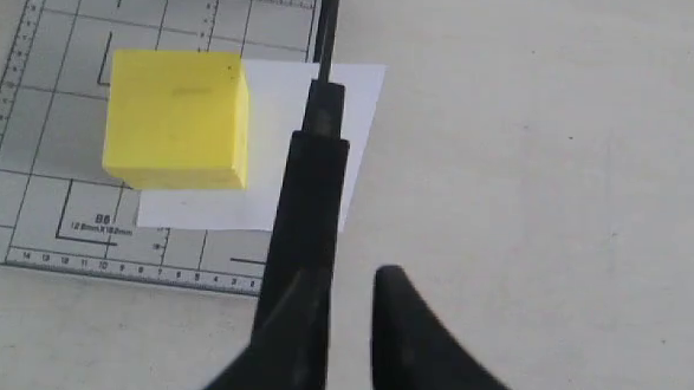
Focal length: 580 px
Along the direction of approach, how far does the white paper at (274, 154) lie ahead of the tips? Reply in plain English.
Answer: The fingertips would draw level with the white paper at (274, 154) after a forward move of 21.6 centimetres.
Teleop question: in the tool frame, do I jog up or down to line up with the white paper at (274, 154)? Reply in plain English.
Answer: In the tool frame, pointing straight at the white paper at (274, 154) requires the gripper to move down.
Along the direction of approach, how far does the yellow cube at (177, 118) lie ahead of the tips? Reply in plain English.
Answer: The fingertips would draw level with the yellow cube at (177, 118) after a forward move of 16.5 centimetres.
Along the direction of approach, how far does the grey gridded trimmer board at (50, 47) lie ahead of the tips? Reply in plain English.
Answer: The fingertips would draw level with the grey gridded trimmer board at (50, 47) after a forward move of 24.6 centimetres.
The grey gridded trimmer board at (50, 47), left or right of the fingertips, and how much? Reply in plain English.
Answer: Measured left/right from the fingertips, the grey gridded trimmer board at (50, 47) sits 17.6 centimetres left.
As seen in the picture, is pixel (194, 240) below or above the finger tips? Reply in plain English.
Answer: In the picture, pixel (194, 240) is above the finger tips.
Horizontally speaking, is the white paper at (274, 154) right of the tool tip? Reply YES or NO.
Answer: NO
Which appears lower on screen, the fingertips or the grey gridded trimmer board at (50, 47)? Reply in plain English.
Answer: In the image, the fingertips appear lower than the grey gridded trimmer board at (50, 47).
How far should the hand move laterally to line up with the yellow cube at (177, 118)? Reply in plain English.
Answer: Measured left/right from the fingertips, the yellow cube at (177, 118) sits 8.2 centimetres left.
